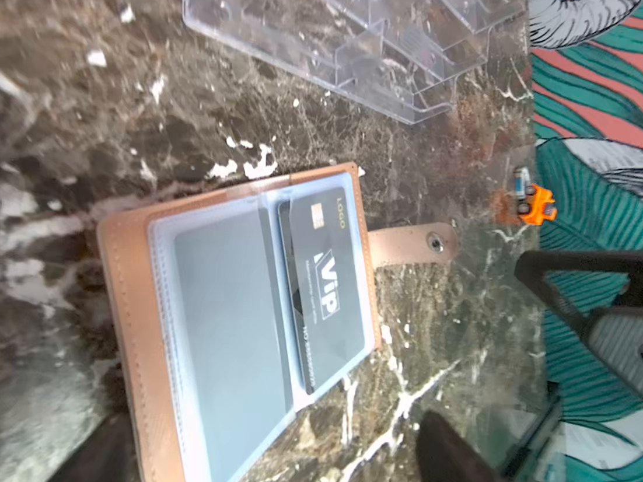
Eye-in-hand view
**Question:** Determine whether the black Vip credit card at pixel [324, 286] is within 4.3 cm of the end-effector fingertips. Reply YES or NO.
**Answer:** NO

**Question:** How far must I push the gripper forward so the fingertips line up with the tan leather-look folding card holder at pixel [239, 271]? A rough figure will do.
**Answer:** 0.07 m

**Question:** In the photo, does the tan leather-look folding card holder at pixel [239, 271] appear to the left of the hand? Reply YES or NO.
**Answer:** YES

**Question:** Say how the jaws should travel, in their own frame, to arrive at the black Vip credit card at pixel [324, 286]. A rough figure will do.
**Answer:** right 0.03 m, then down 0.03 m, then forward 0.10 m

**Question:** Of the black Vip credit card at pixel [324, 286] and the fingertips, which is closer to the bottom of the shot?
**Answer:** the fingertips

